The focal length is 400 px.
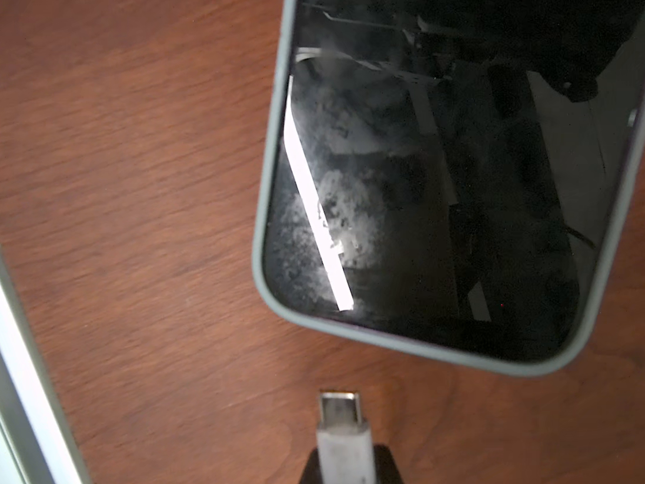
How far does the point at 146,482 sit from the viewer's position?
14.6 centimetres

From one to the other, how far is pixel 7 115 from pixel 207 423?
0.382 feet

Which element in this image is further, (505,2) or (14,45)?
(14,45)

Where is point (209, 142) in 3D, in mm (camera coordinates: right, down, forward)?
(-37, -31, 139)

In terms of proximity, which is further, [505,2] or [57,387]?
[57,387]

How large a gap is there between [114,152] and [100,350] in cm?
6.3

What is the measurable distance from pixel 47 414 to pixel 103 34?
122 millimetres

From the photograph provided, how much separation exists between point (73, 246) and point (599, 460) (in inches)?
8.12

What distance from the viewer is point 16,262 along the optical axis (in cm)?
14.2

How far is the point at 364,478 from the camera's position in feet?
0.258

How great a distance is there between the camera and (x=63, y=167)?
0.460 ft

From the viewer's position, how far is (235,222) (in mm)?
140

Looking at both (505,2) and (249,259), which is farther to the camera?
(249,259)

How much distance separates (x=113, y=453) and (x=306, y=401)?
0.069m

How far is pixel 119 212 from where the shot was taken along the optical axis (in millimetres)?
141

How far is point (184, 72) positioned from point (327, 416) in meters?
0.113

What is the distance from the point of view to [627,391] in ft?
0.464

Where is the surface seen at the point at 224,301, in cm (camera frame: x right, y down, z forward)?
(-3.3, 2.0, 14.1)

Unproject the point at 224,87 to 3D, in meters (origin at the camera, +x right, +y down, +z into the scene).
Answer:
(-0.032, -0.048, 0.138)

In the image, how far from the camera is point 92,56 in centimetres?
13.8

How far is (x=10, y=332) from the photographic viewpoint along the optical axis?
0.143 metres
